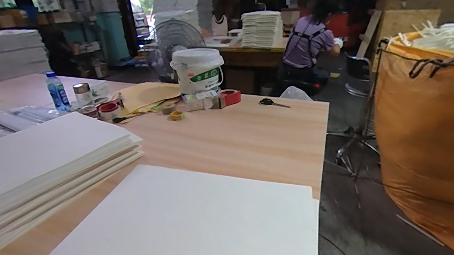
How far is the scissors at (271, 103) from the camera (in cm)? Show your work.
Opposite edges: (258, 103), (290, 106)
True size across the view ≈ 16.9 cm
Size in the image = √((290 - 258)² + (106 - 103)²) = 32 px
Focal length ≈ 240 px
Distance = focal length · true size / size in the image = 240 · 16.9 / 32 = 126.7 cm
